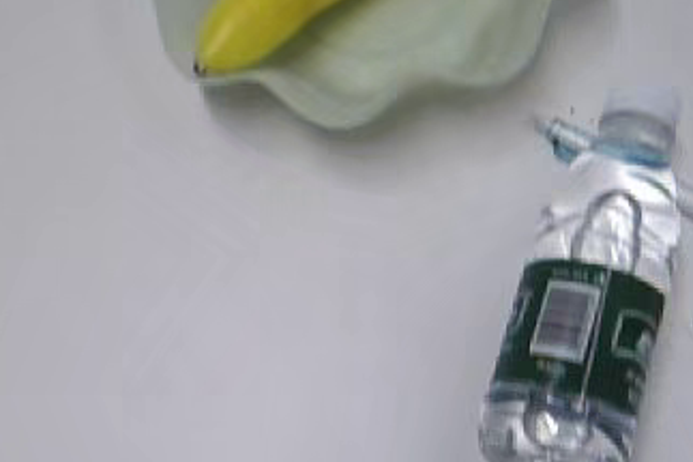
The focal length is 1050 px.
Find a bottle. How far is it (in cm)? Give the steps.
Pixel: (561, 405)
Edges: (525, 272), (663, 304)
Size in the image = √((663 − 525)² + (304 − 272)²) = 142 px
Actual size ≈ 5.4 cm
Depth = focal length × actual size ÷ size in the image = 1050 × 5.4 ÷ 142 = 39.9 cm
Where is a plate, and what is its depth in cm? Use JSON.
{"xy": [455, 18], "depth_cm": 50.4}
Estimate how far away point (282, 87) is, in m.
0.44
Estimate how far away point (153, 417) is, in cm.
45.4
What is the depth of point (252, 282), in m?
0.47
